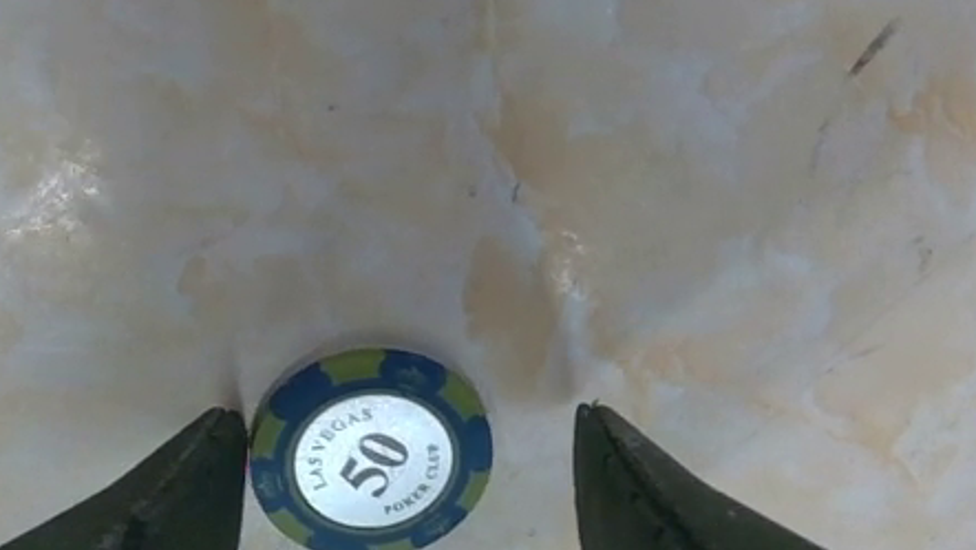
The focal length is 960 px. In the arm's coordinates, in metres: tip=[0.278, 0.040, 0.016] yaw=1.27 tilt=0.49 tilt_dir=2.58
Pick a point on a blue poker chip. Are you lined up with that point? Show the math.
Blue poker chip: pixel (374, 440)
Spot straight below the gripper: (405, 426)
Error right in the picture ≈ -0.004 m
Error up in the picture ≈ -0.002 m
Picture right, in the arm's axes = (cos(yaw), sin(yaw)) = (cos(1.27), sin(1.27)) = (0.296, 0.955)
Picture up, in the arm's axes = (-sin(yaw), cos(yaw)) = (-0.955, 0.296)
Move = error right × picture right + error up × picture up = -0.004 × (0.296, 0.955) + (-0.002) × (-0.955, 0.296) = (0.001, -0.004) m
Target = tip + move = (0.278, 0.040) + (0.001, -0.004) = (0.279, 0.036) m
Length of the move = √(0.001² + (-0.004)²) = 0.004 m
Lined up (within 0.02 m)? 0.004 < 0.02, so yes
